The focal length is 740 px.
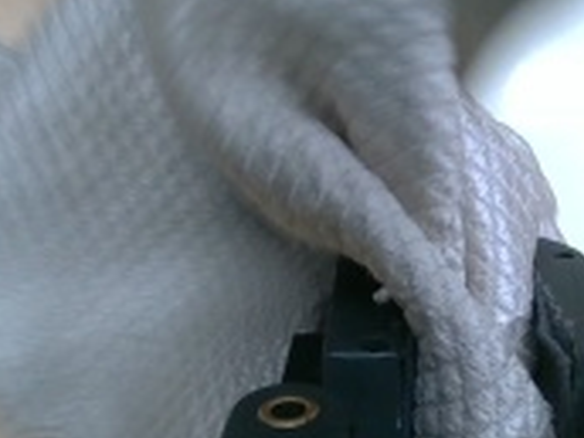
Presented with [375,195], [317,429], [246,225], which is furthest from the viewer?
[246,225]

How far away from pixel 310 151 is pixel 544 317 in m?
0.036

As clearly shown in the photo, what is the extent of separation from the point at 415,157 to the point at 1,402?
2.57 inches

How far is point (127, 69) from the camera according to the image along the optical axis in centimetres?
13.0

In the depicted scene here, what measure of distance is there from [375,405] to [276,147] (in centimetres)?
3.7

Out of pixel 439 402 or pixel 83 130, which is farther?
pixel 83 130

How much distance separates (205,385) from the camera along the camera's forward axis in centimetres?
10.7

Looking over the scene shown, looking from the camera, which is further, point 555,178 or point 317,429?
point 555,178

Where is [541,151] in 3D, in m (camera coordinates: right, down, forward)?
(0.052, -0.014, 0.148)

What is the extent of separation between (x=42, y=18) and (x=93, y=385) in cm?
6.5

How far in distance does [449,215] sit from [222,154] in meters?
0.034

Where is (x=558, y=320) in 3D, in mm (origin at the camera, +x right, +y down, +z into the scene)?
(31, 12, 82)

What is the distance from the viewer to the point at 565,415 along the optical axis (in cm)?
7.5

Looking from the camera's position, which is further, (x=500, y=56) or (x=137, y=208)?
(x=500, y=56)

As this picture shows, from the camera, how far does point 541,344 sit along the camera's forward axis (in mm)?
84

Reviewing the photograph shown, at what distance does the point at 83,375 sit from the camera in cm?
10.6

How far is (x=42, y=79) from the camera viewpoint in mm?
127

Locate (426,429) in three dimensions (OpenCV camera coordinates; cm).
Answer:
(1.5, 2.4, 8.1)

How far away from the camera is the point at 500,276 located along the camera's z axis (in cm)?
8.8

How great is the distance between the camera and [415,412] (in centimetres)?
8.2

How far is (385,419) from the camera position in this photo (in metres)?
0.076

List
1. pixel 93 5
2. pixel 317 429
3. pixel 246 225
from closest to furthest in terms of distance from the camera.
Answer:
pixel 317 429
pixel 246 225
pixel 93 5
